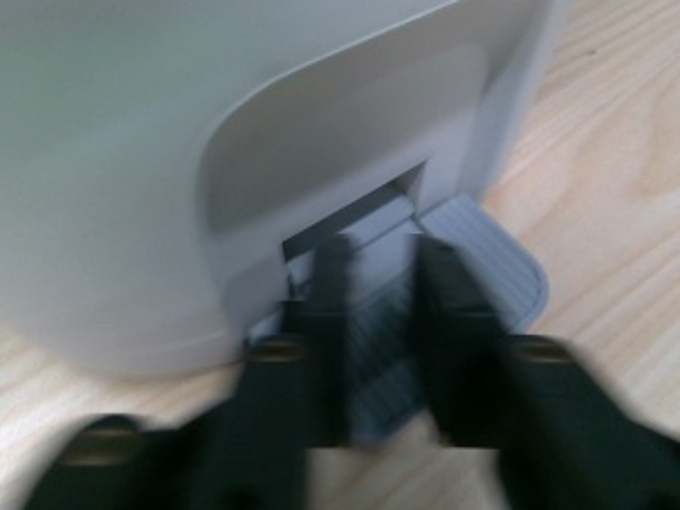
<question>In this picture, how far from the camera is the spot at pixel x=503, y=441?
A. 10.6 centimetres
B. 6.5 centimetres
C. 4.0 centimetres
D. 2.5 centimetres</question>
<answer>B.</answer>
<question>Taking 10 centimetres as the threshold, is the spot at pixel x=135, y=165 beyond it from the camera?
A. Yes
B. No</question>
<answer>B.</answer>
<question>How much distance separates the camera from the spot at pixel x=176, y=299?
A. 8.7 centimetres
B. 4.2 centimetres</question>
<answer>A.</answer>
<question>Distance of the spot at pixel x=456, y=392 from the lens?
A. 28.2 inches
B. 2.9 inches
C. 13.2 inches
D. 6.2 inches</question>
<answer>B.</answer>
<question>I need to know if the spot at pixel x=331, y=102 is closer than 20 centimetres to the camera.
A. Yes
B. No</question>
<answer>A.</answer>
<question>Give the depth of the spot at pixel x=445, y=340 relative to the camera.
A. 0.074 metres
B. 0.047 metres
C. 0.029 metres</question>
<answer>A.</answer>
